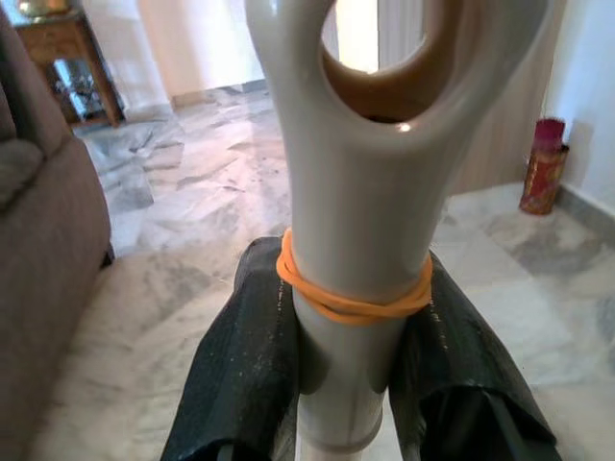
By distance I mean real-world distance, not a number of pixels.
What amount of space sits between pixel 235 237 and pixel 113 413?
669 mm

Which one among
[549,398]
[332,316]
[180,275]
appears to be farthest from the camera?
[180,275]

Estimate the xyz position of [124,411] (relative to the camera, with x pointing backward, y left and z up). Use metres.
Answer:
(-0.900, 0.430, -0.418)

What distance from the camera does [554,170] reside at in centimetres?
119.4

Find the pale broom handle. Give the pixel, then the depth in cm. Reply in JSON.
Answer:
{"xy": [356, 145], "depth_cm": 5.3}

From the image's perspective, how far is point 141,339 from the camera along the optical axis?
41.99 inches

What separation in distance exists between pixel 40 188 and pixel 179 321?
0.482 m

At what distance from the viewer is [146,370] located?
98.0 centimetres

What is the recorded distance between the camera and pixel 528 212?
1.305 meters

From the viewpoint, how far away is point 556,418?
81.5 cm

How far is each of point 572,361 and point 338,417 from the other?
102.1cm

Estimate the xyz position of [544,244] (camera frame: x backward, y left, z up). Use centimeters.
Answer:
(-117.9, -70.3, -4.3)

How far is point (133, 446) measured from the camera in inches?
33.02

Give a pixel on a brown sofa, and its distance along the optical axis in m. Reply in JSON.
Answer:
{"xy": [38, 269], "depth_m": 0.879}

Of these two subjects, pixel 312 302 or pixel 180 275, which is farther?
pixel 180 275

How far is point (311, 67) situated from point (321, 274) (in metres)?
0.028

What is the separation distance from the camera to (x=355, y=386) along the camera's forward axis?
0.073 meters

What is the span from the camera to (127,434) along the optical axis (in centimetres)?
85.9

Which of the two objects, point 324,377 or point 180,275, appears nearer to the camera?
point 324,377
